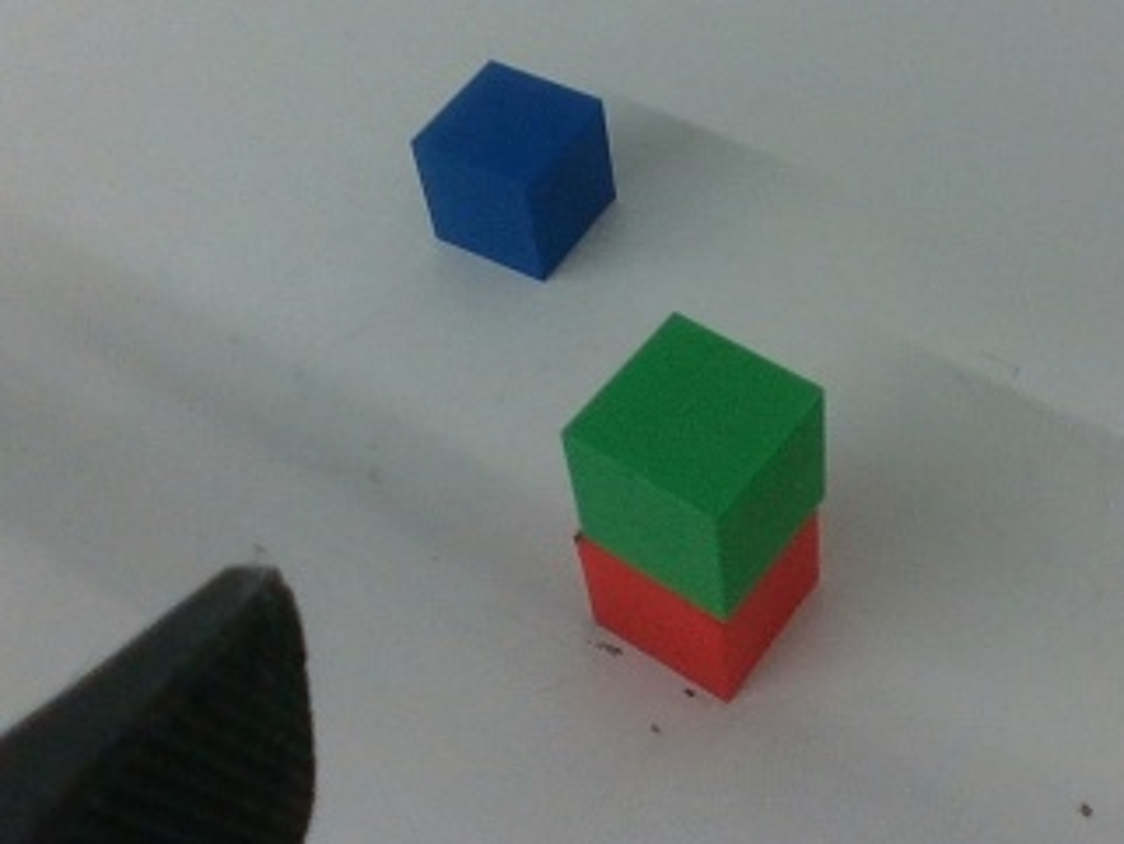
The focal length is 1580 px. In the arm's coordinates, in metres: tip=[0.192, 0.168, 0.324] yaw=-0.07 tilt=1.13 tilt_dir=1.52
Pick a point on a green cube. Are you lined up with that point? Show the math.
Green cube: pixel (695, 439)
Spot straight below the gripper: below the picture
Offset right in the picture: about -0.018 m
Offset up in the picture: about 0.190 m
Picture right, in the arm's axes = (cos(yaw), sin(yaw)) = (cos(-0.07), sin(-0.07)) = (0.998, -0.070)
Picture up, in the arm's axes = (-sin(yaw), cos(yaw)) = (0.070, 0.998)
Move = offset right * picture right + offset up * picture up = -0.018 * (0.998, -0.070) + 0.190 * (0.070, 0.998) = (-0.005, 0.191) m
Goal = tip + move = (0.192, 0.168) + (-0.005, 0.191) = (0.187, 0.359) m
Distance to move = sqrt((-0.005)^2 + 0.191^2) = 0.191 m
Lined up (within 0.02 m)? 0.191 >= 0.02, so no
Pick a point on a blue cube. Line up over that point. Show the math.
Blue cube: pixel (509, 152)
Spot straight below the gripper: below the picture
Offset right in the picture: about -0.086 m
Offset up in the picture: about 0.348 m
Picture right, in the arm's axes = (cos(yaw), sin(yaw)) = (cos(-0.07), sin(-0.07)) = (0.998, -0.070)
Picture up, in the arm's axes = (-sin(yaw), cos(yaw)) = (0.070, 0.998)
Move = offset right * picture right + offset up * picture up = -0.086 * (0.998, -0.070) + 0.348 * (0.070, 0.998) = (-0.061, 0.353) m
Goal = tip + move = (0.192, 0.168) + (-0.061, 0.353) = (0.131, 0.521) m
Distance to move = sqrt((-0.061)^2 + 0.353^2) = 0.358 m
Already lined up (within 0.02 m)? 0.358 >= 0.02, so no
